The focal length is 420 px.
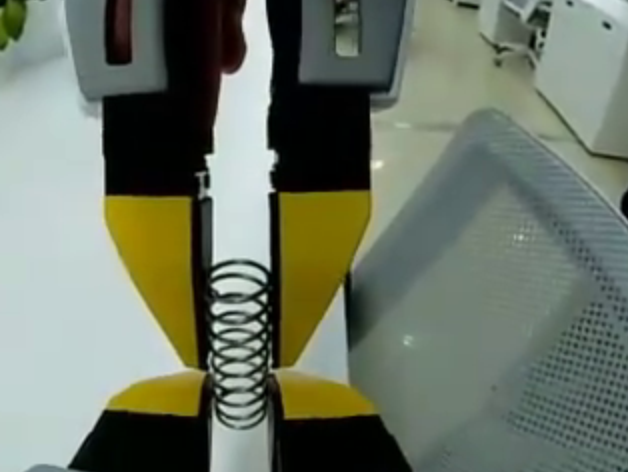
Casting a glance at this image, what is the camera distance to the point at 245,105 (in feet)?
1.658

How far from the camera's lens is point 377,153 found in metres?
1.901

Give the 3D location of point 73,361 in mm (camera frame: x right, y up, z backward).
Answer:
(-158, -91, -245)

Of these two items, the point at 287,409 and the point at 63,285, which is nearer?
the point at 287,409

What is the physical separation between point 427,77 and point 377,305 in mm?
2603

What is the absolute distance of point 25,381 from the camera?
22.6cm

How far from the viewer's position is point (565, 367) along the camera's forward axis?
0.613ft

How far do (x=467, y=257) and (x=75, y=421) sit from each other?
261mm

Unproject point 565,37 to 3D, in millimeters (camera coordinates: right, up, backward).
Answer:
(1565, 1100, -2014)

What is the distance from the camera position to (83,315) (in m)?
0.272

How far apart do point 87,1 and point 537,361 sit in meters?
0.248

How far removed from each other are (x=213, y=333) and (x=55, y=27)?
0.767m

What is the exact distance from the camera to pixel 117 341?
0.263m

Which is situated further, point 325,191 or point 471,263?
point 471,263

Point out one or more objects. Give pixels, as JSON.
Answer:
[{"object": "small spring", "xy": [241, 343]}]

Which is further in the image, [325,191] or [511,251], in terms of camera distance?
[511,251]

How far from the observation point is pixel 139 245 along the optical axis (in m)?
0.087

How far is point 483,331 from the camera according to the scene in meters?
0.235
